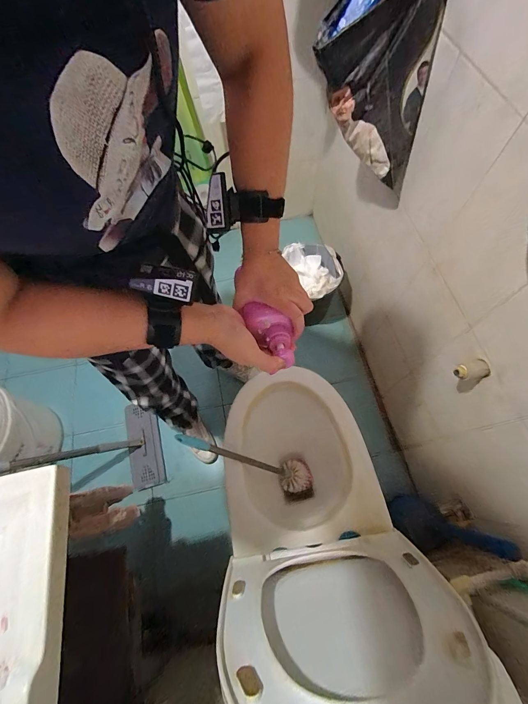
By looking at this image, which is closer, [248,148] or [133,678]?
[248,148]

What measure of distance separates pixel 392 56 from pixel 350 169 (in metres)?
0.475

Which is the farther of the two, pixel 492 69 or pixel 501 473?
pixel 501 473

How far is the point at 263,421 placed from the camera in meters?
0.807

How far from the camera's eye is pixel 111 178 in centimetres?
24.2

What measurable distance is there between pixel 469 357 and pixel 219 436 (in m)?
0.846

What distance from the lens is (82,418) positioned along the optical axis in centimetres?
123.0

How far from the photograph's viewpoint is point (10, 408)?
3.032ft

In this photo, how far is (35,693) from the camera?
0.296 m

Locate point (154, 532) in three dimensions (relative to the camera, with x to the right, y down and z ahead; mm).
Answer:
(-365, 603, 1013)

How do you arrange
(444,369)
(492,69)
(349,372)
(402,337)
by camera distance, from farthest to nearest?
(349,372) → (402,337) → (444,369) → (492,69)

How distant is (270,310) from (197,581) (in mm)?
969

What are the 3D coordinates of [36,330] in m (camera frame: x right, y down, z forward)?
(-0.213, -0.020, 0.285)

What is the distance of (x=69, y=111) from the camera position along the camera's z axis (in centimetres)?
18.8

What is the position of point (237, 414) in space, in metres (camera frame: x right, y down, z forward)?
(-0.070, 0.166, 0.807)

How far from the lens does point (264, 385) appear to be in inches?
32.08

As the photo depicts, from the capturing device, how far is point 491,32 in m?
0.469

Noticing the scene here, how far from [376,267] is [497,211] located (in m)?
0.502

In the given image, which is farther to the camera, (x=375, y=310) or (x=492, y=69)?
(x=375, y=310)

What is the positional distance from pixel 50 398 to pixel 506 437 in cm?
147.4

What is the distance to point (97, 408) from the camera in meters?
1.280

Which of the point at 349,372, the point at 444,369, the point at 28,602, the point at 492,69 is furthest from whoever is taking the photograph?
the point at 349,372
